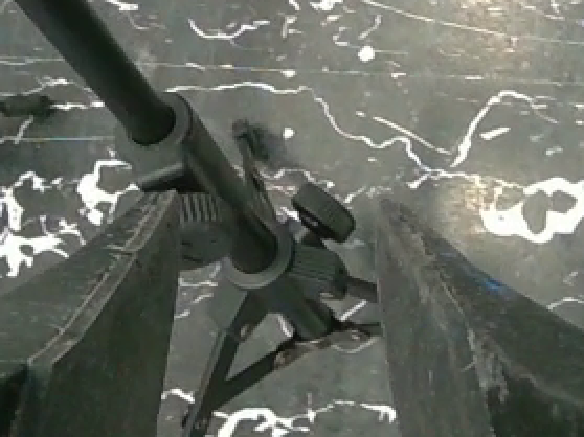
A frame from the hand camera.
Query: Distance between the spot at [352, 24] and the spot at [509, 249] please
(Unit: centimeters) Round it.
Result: 12
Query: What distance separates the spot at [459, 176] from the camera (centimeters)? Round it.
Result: 34
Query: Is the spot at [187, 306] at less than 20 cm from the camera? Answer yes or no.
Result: No.
